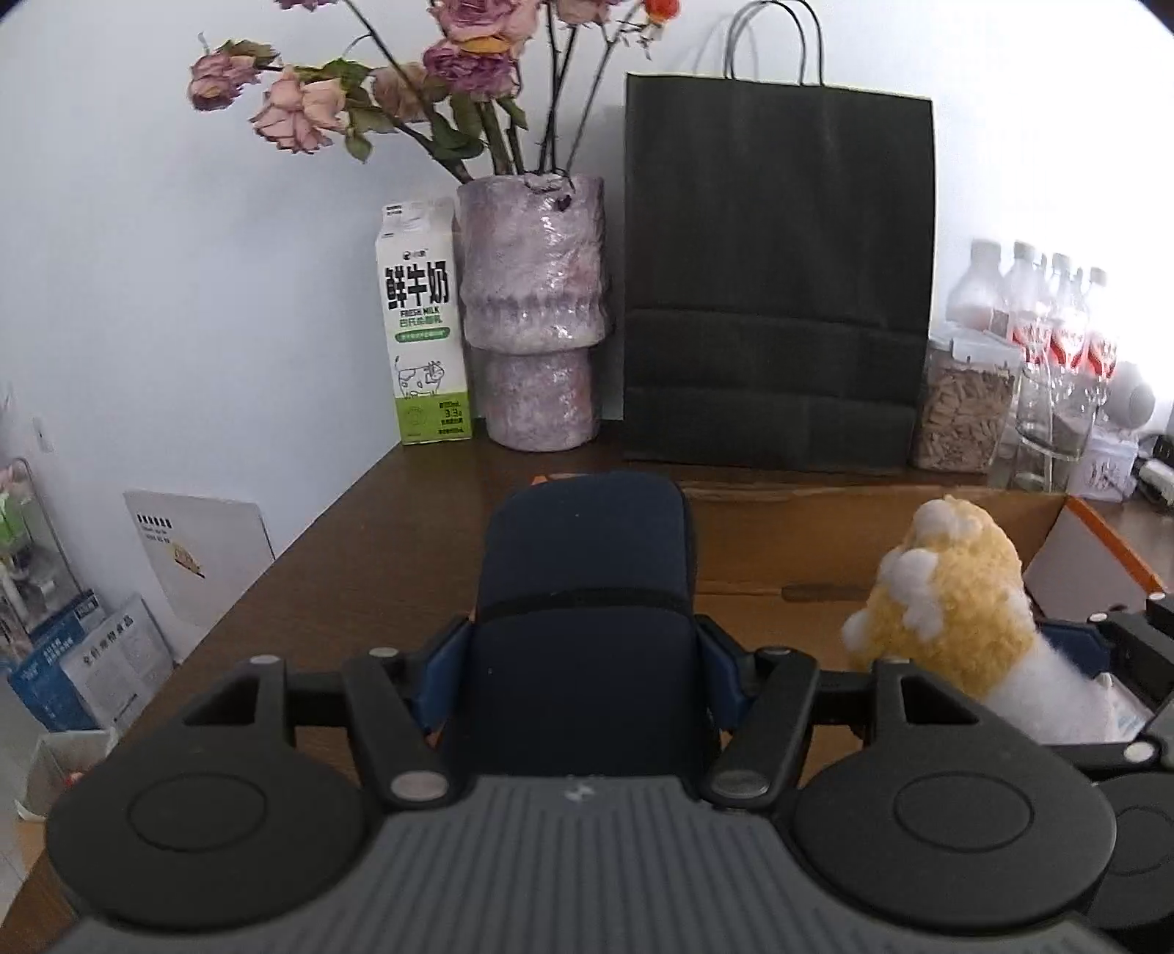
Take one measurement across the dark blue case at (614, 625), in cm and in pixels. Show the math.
Actual span: about 5.9 cm
Edges: (474, 622), (695, 627)
Span in pixels = sqrt((695 - 474)^2 + (627 - 622)^2) = 221 px
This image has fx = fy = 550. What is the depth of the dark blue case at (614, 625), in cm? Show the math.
Depth = focal length * actual span / span in pixels = 550 * 5.9 / 221 = 14.7 cm
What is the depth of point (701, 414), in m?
0.45
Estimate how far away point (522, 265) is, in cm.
40.8
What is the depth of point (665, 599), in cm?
14.2
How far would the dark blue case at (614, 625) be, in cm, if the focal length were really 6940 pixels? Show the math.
Depth = focal length * actual span / span in pixels = 6940 * 5.9 / 221 = 185.3 cm
